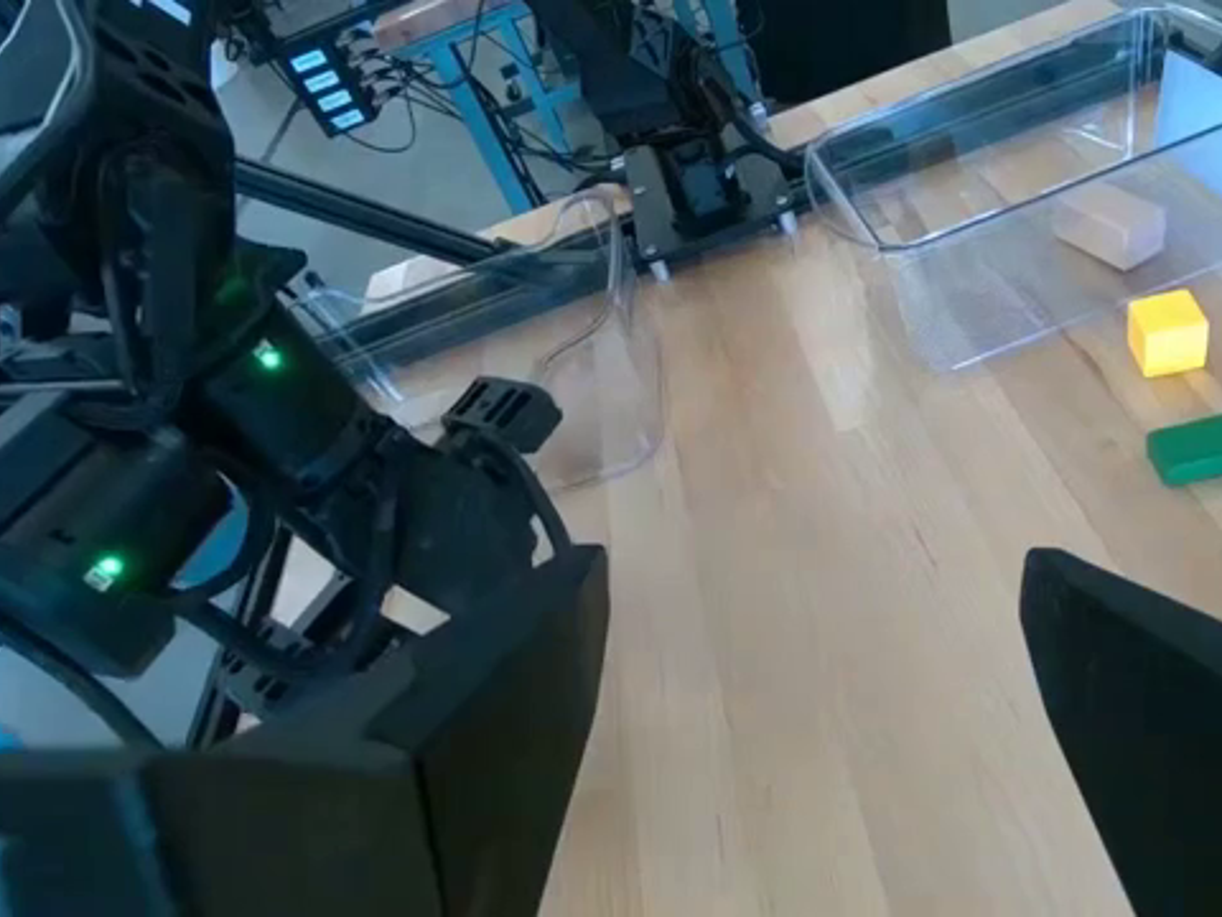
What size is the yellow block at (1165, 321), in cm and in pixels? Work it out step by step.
Physical size ~ 4.1 cm
Endpoints: (1160, 293), (1175, 370)
Apparent size = sqrt((1175 - 1160)**2 + (370 - 293)**2) = 78 px
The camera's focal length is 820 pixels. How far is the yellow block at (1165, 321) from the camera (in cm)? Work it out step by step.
Depth = focal length * physical size / apparent size = 820 * 4.1 / 78 = 43.1 cm
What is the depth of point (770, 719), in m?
0.359
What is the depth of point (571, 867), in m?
0.338
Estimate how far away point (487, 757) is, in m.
0.074
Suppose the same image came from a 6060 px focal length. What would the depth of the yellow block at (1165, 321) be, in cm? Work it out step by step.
Depth = focal length * physical size / apparent size = 6060 * 4.1 / 78 = 318.5 cm
